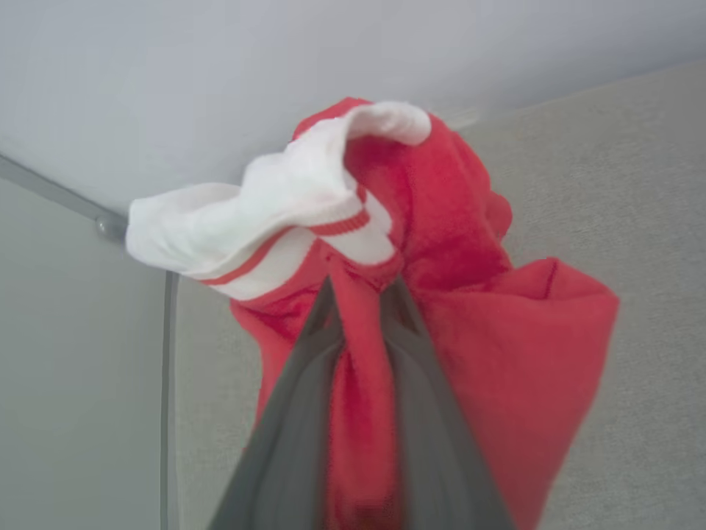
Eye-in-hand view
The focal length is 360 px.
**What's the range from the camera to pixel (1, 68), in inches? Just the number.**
15.4

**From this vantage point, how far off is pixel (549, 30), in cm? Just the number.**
40.6

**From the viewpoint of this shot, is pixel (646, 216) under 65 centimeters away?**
Yes.

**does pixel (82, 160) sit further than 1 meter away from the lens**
No.

